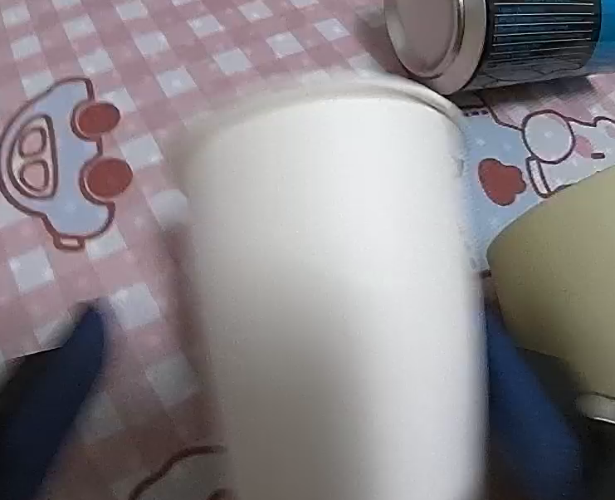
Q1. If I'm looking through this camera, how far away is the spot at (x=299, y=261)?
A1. 91 millimetres

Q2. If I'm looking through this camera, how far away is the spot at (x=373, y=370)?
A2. 89 millimetres

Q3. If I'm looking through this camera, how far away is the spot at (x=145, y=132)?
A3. 166 millimetres

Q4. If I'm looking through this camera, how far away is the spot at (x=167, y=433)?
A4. 127 millimetres

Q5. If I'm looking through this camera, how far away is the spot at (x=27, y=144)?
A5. 155 millimetres

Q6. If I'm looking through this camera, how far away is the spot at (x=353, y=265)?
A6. 90 millimetres

